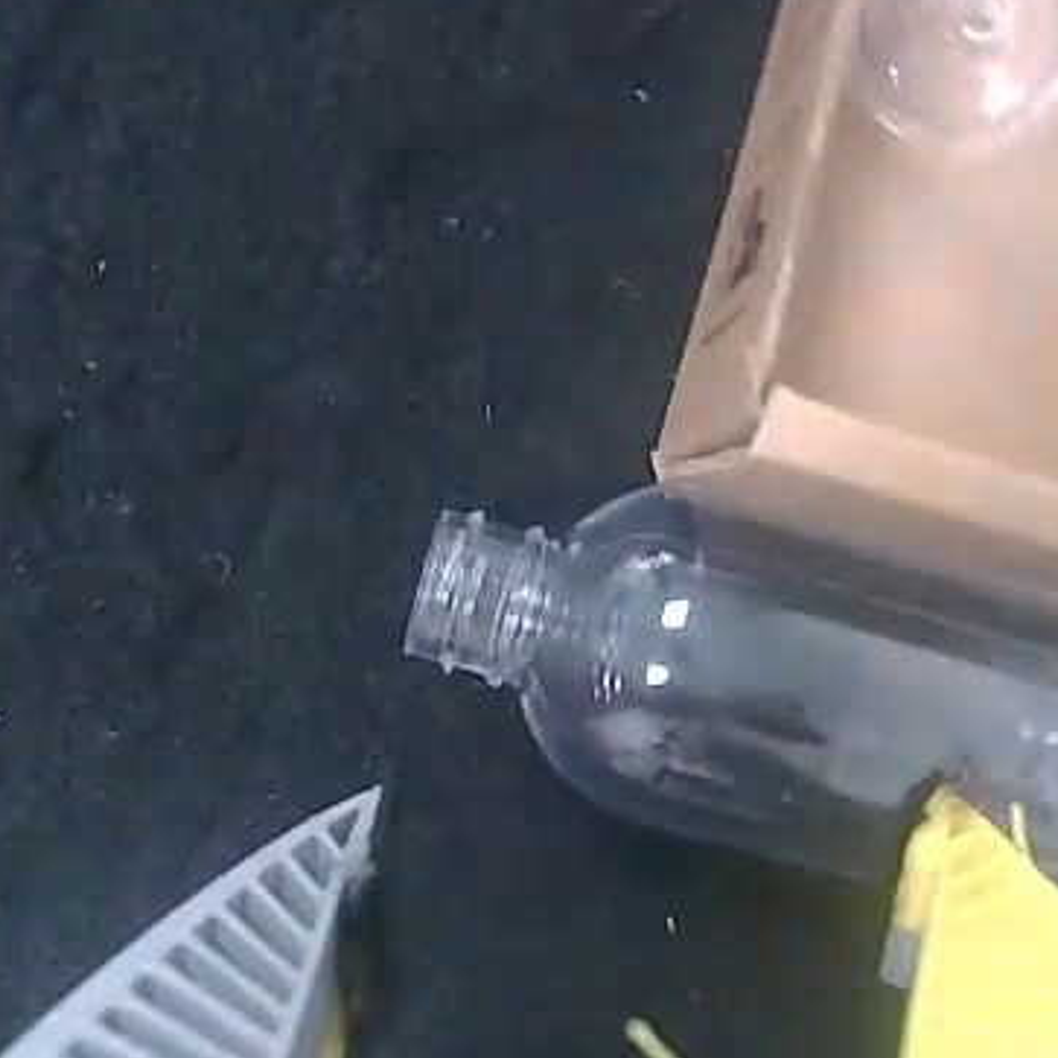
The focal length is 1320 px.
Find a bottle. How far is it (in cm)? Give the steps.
Pixel: (750, 689)
Edge pixels: (834, 869), (918, 575)
Apparent size = √((918 − 834)² + (869 − 575)²) = 306 px
Real size ≈ 3.8 cm
Depth = focal length × real size ÷ apparent size = 1320 × 3.8 ÷ 306 = 16.4 cm
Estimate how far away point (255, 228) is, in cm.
18.0
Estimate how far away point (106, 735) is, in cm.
18.0
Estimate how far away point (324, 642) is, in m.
0.183
